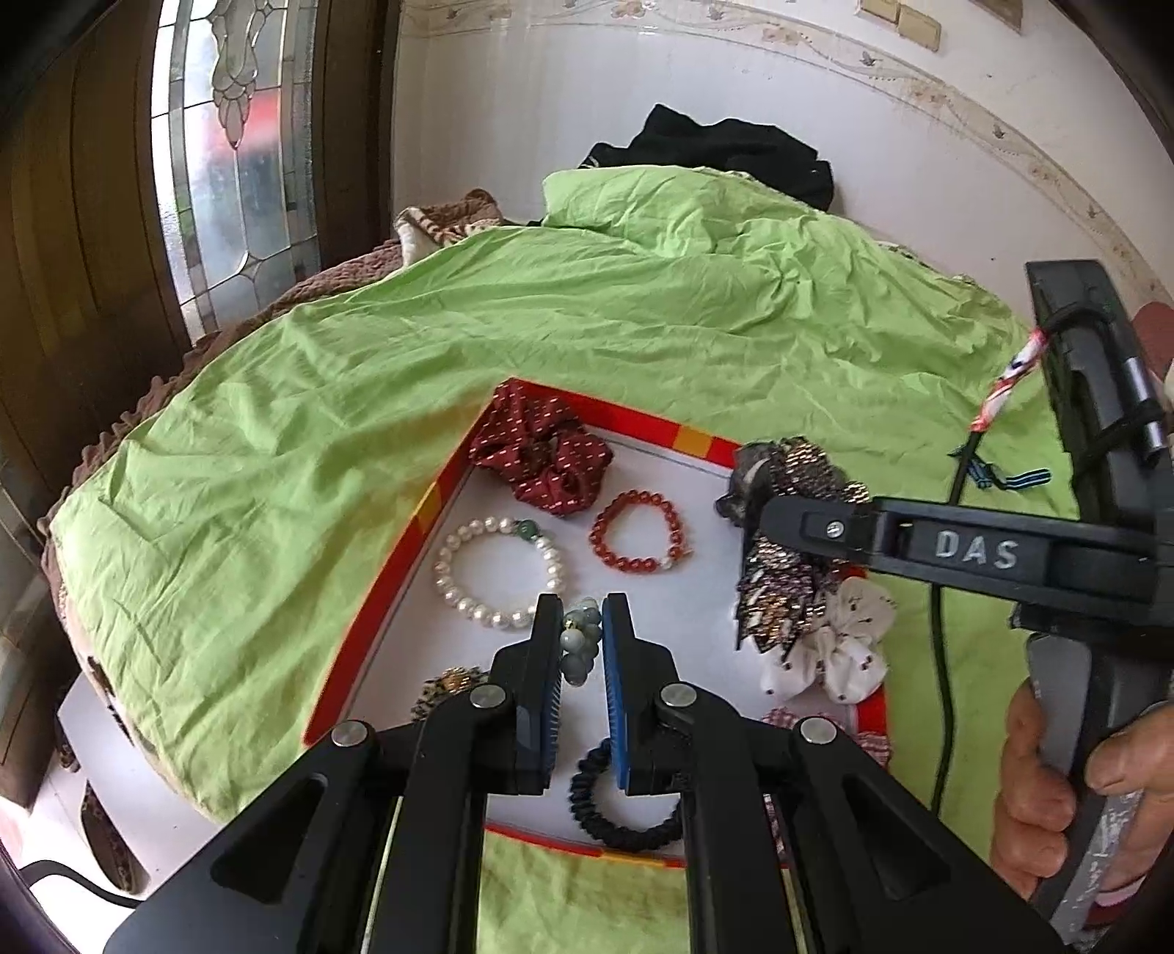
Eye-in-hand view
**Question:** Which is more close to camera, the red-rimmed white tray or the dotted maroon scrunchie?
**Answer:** red-rimmed white tray

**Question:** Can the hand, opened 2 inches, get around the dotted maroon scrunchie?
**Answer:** nope

